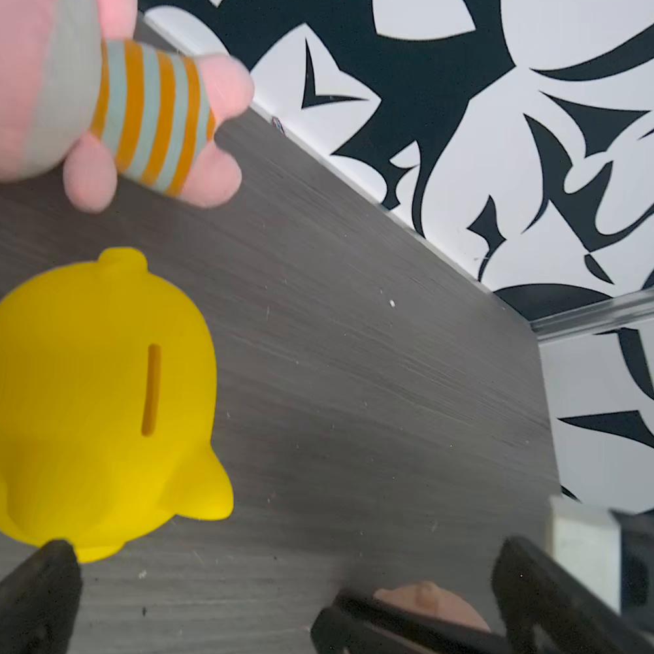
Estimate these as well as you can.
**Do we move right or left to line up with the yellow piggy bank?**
Left, judging by the image.

